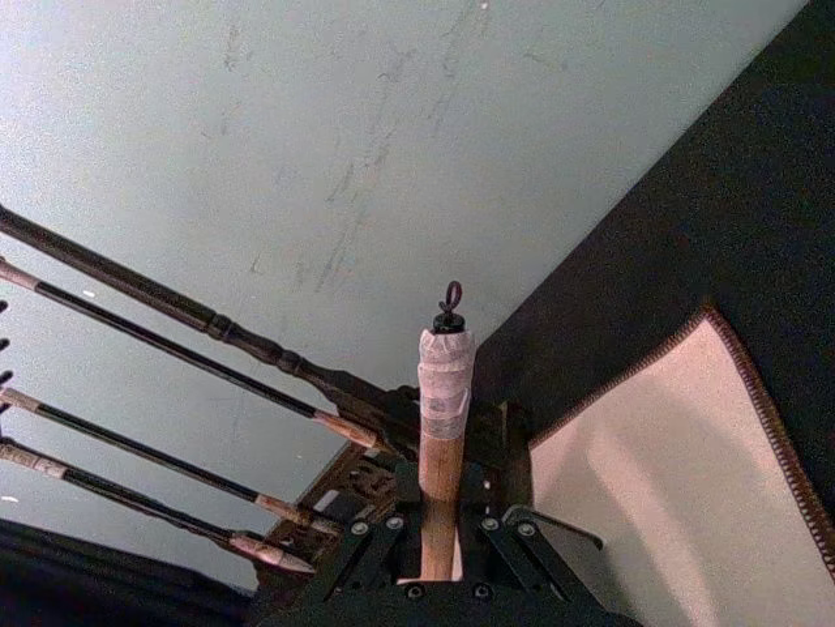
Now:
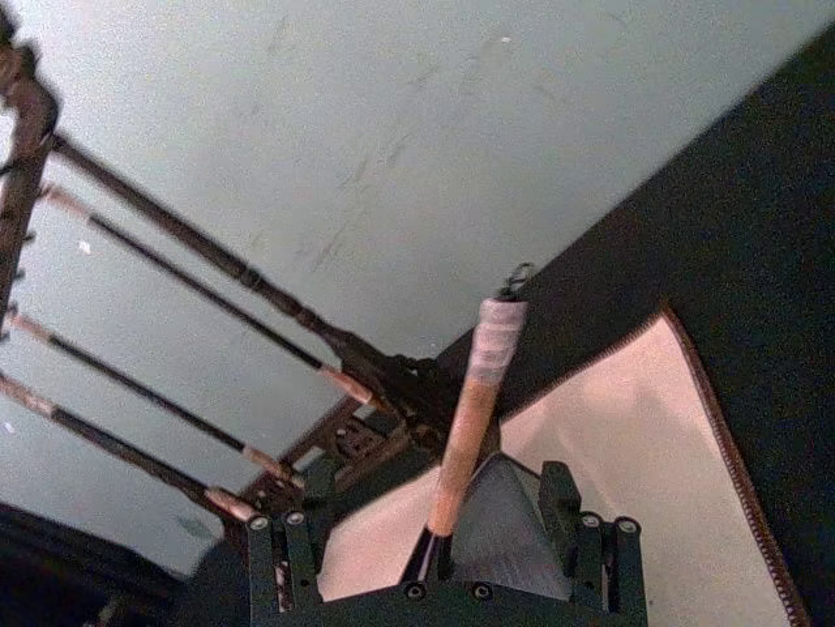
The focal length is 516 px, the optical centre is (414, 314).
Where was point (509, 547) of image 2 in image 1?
out of view
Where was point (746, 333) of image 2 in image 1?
[820, 338]
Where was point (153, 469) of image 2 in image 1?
[173, 521]
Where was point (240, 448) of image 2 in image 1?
[252, 498]
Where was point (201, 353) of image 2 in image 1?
[223, 383]
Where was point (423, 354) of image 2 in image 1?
hidden
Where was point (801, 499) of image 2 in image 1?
out of view
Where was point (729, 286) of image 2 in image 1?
[791, 274]
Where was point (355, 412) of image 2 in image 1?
[365, 453]
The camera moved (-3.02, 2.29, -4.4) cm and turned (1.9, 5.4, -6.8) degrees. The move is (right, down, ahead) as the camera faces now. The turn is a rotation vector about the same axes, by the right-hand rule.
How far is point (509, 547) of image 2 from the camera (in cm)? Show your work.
Match in image 1: out of view, so can't triangulate
Depth ≈ 22.5 cm
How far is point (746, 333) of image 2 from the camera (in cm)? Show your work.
Match in image 1: (820, 338)
Lens distortion: small
Without the rotation = (820, 338) rotated by (-1.9, -5.4, 6.8) degrees = (742, 395)
Disparity in y = 395 - 333 = 62 px
Pixels from centre = 395 - 314 = 81 px
Depth = (focal length * move down - pixels from centre * move ahead) / disparity = (516 * 2.29 - 81 * (-4.4)) / 62 = (1181.64 - (-356.4)) / 62 = 1538.04 / 62 = 24.8 cm
